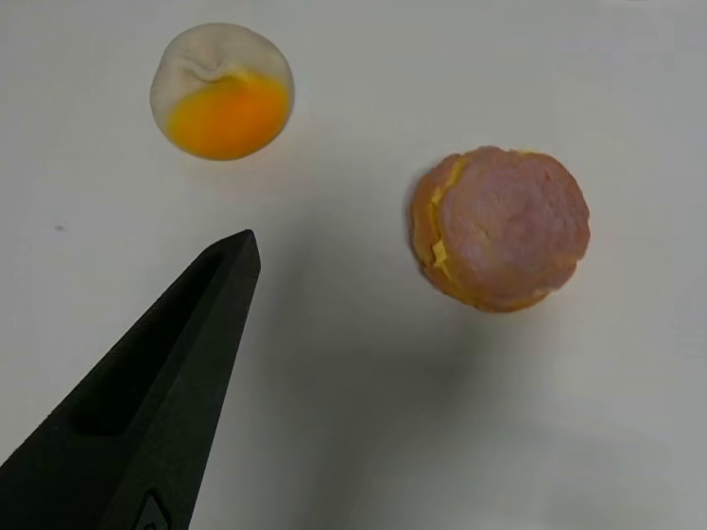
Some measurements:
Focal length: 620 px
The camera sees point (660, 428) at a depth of 25.4 cm.
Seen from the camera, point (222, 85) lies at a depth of 29.9 cm.
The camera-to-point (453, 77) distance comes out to 32.5 cm.
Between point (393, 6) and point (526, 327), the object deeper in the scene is point (393, 6).
